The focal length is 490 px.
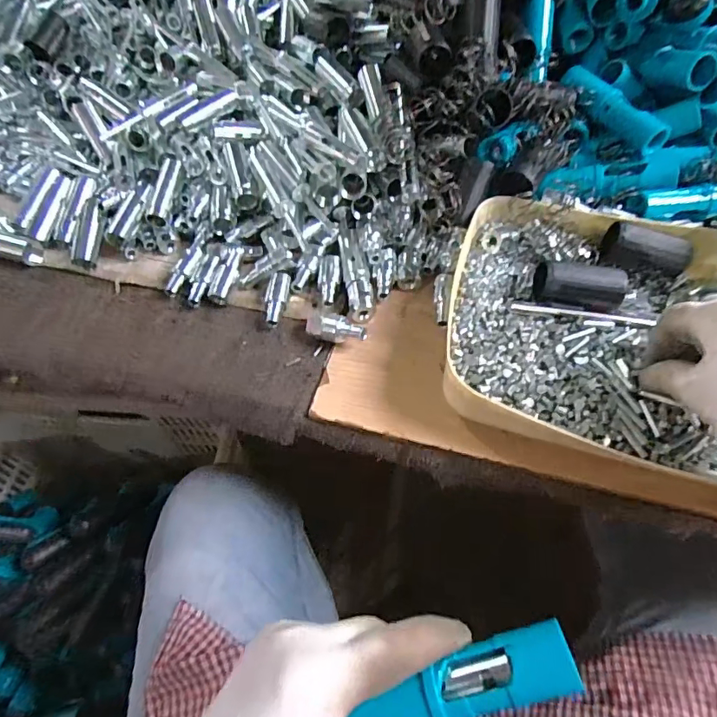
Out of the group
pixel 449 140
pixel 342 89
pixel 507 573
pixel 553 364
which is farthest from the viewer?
pixel 507 573

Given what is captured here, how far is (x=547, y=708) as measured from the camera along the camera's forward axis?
0.41 metres

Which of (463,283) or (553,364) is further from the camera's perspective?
(463,283)

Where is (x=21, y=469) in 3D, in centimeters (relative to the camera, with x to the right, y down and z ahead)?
(-55.5, 18.2, 80.9)

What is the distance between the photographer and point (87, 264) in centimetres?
46.9

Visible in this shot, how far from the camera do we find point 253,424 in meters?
0.40

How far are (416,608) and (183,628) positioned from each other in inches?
19.86

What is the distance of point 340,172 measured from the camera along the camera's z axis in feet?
1.47

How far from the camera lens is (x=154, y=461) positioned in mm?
843

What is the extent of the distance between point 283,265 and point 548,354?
0.24m

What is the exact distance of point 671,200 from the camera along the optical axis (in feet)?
1.48

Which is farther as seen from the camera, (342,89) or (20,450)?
(20,450)

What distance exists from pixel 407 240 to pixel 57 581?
59.8 cm

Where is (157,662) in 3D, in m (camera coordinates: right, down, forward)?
(-0.162, 0.245, 0.395)

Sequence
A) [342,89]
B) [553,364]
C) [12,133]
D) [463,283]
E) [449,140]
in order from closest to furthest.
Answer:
1. [553,364]
2. [463,283]
3. [449,140]
4. [342,89]
5. [12,133]

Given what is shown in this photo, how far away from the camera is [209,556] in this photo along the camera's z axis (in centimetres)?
44.4

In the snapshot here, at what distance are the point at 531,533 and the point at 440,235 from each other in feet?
1.82

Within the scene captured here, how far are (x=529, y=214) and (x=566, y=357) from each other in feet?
0.46

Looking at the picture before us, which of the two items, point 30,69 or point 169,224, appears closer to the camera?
point 169,224

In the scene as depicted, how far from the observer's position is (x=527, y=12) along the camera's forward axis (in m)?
0.49

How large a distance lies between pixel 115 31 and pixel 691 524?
2.691ft

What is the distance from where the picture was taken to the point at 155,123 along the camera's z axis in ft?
1.75

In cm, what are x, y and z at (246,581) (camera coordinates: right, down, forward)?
(-10.2, 20.2, 44.5)
